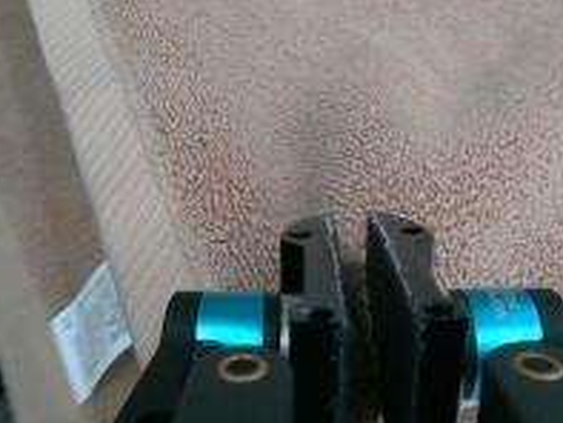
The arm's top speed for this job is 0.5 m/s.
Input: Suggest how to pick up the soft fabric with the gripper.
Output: Pinch a fold gently and lift slowly.
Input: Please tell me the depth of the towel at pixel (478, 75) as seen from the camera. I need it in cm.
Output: 20.0 cm
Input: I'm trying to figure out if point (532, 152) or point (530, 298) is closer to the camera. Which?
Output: point (530, 298)
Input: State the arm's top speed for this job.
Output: The arm's top speed for this job is 0.5 m/s.
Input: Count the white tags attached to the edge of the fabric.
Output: One white tag
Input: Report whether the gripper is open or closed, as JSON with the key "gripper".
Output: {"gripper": "open"}
